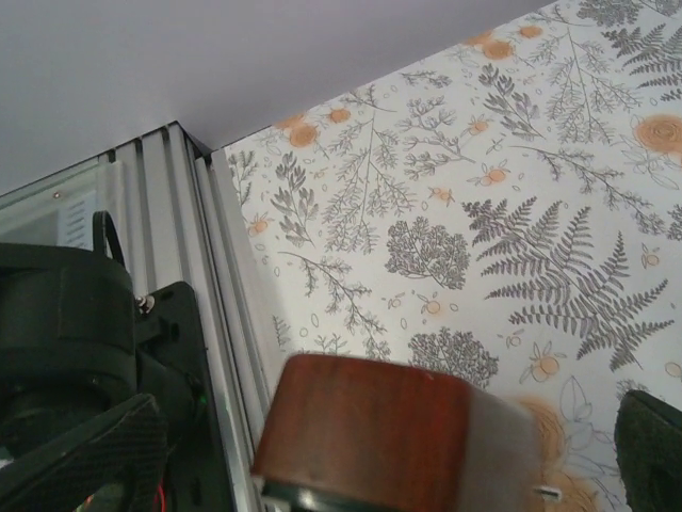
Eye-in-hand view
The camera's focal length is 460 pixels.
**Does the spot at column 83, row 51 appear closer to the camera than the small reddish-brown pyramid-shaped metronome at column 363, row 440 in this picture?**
nope

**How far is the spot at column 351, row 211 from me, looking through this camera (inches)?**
14.6 in

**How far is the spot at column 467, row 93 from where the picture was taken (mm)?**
407 mm

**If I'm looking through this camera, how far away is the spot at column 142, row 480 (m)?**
0.092 m

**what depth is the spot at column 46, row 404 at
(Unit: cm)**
18.7 cm

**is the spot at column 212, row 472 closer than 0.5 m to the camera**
yep

